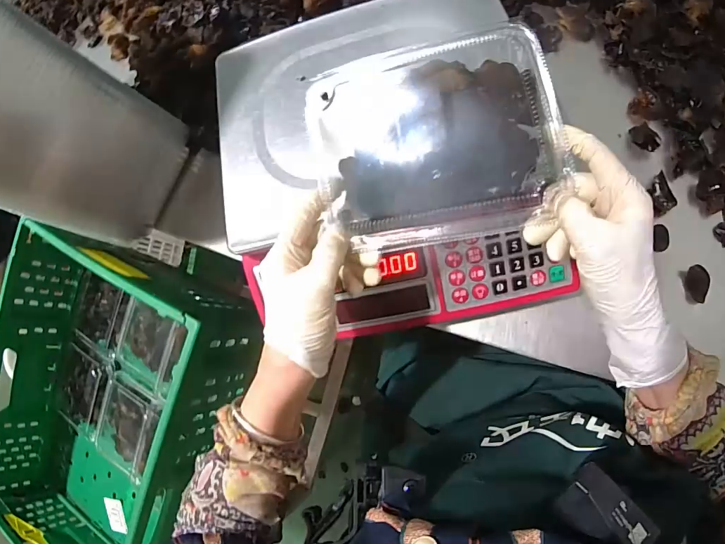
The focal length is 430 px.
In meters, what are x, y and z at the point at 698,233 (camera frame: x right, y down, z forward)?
(0.370, -0.030, 0.363)

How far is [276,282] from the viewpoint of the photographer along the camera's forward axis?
0.916ft

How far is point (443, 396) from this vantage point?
44.3 centimetres

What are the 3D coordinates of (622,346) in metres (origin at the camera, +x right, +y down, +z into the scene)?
(0.162, 0.049, 0.229)

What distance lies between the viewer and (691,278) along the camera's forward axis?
13.63 inches

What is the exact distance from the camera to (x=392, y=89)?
273mm

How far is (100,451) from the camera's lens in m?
0.66

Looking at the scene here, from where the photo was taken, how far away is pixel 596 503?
0.17 metres

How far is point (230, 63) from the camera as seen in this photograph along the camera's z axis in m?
0.39

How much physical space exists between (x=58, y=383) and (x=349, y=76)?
757 mm

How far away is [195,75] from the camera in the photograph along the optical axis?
0.48 meters

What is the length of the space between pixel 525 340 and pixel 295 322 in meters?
0.24

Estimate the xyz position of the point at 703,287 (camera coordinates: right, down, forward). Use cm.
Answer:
(35.5, 2.6, 34.0)

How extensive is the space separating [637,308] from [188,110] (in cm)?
53.4

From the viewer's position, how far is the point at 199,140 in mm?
505

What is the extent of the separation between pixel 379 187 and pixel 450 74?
0.09 m
